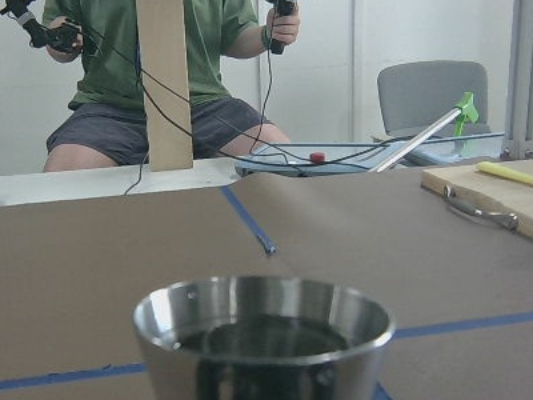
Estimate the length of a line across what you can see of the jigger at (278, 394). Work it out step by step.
Actual size ≈ 6.1 cm
Edge pixels: (155, 394), (371, 394)
Apparent size = 371 - 155 = 216 px
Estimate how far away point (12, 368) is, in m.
0.36
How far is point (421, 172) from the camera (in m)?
0.69
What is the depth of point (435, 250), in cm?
49.9
